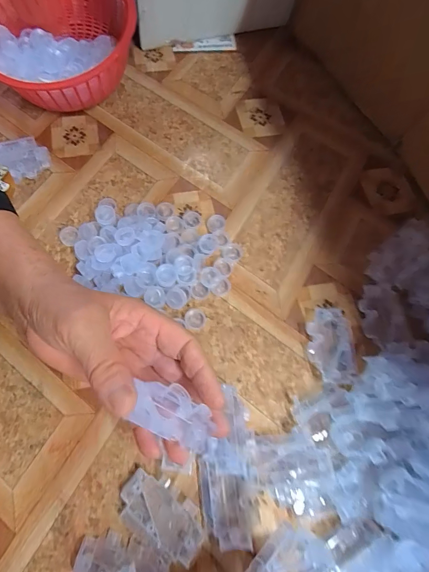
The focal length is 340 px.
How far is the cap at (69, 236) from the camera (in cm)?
36.5
